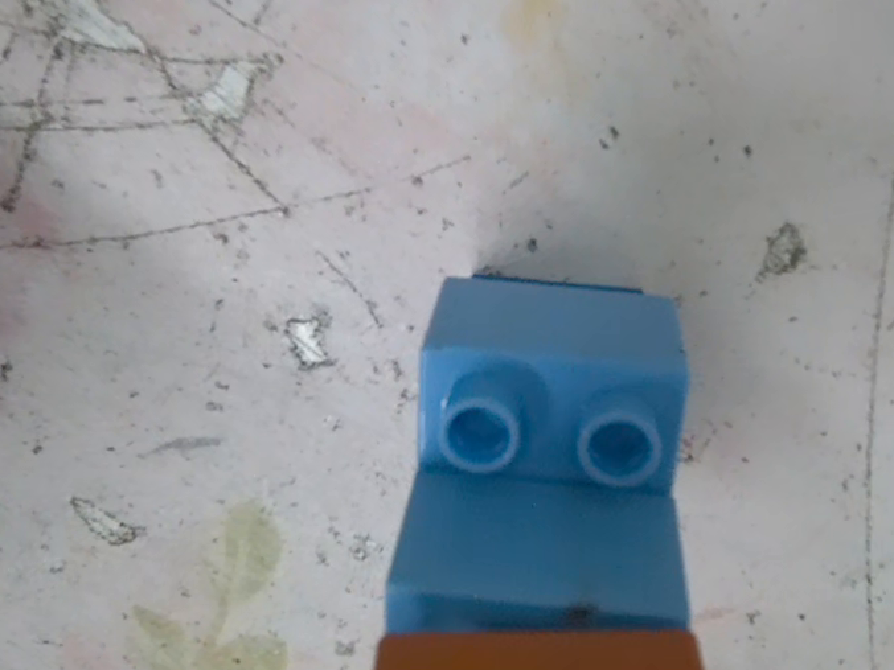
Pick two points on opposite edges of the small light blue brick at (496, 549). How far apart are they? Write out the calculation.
Physical span ≈ 3.1 cm
Opposite edges: (396, 551), (680, 547)
Span in the image = √((680 − 396)² + (551 − 547)²) = 284 px
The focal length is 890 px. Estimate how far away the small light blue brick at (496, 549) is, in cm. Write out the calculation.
Distance = focal length × physical span / span in the image = 890 × 3.1 / 284 = 9.7 cm
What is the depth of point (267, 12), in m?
0.147
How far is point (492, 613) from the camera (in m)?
0.092
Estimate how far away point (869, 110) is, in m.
0.148
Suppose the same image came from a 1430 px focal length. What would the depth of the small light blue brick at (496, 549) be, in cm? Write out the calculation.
Distance = focal length × physical span / span in the image = 1430 × 3.1 / 284 = 15.6 cm
